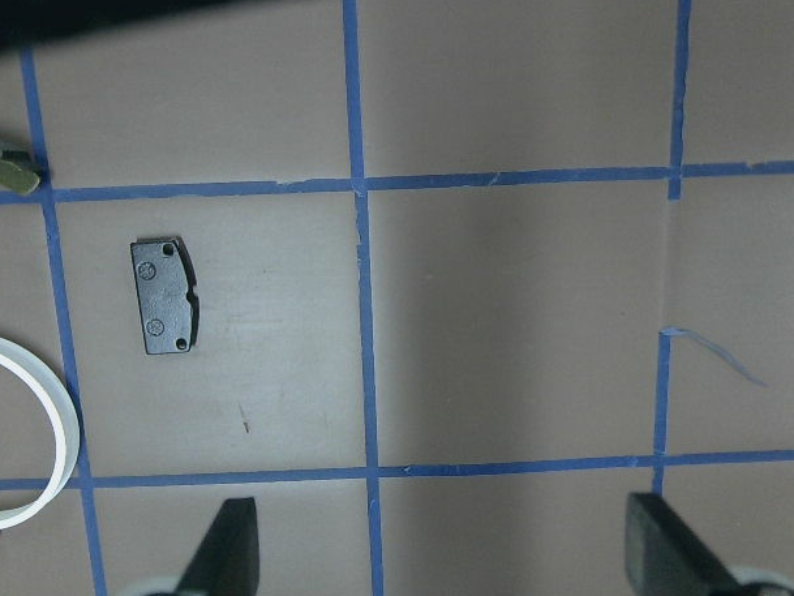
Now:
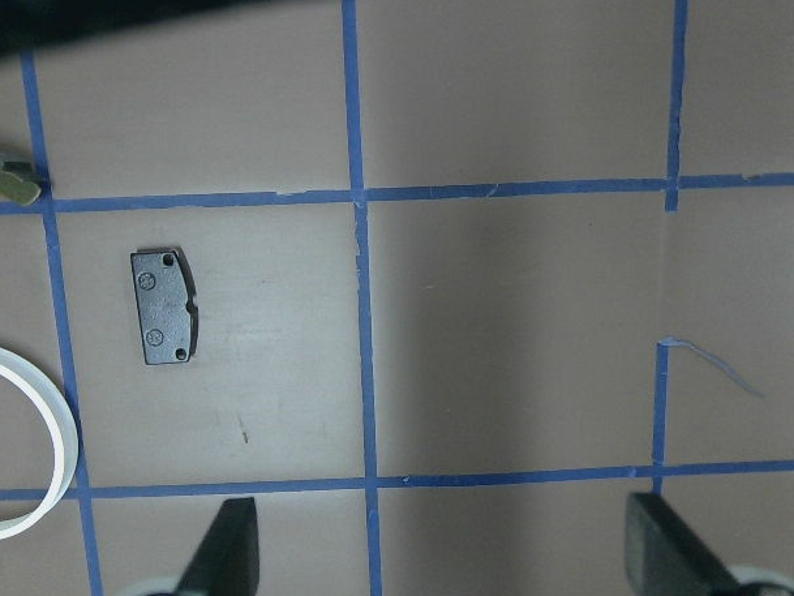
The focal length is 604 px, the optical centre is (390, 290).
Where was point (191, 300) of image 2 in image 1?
[191, 290]
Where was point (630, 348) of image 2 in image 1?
[632, 338]
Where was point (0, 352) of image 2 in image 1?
[0, 342]
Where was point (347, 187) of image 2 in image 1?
[347, 176]
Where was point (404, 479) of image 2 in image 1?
[405, 468]
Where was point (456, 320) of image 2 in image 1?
[458, 309]
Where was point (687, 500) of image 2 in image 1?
[689, 489]
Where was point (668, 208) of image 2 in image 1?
[670, 196]
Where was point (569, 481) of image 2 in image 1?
[570, 471]
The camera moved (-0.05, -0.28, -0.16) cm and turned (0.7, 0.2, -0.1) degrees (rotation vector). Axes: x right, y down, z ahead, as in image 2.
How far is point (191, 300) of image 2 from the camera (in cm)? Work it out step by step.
Match in image 1: (191, 290)
Lens distortion: small
With the camera's turn undone = (191, 290) rotated by (-0.7, -0.2, 0.1) degrees = (189, 297)
Parallax in y = 297 - 300 = -3 px, too small to triangulate
Depth ≈ 47.6 cm
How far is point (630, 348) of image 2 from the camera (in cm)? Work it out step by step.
Match in image 1: (632, 338)
Lens distortion: small
With the camera's turn undone = (632, 338) rotated by (-0.7, -0.2, 0.1) degrees = (630, 346)
Parallax in y = 346 - 348 = -2 px, too small to triangulate
Depth ≈ 49.2 cm
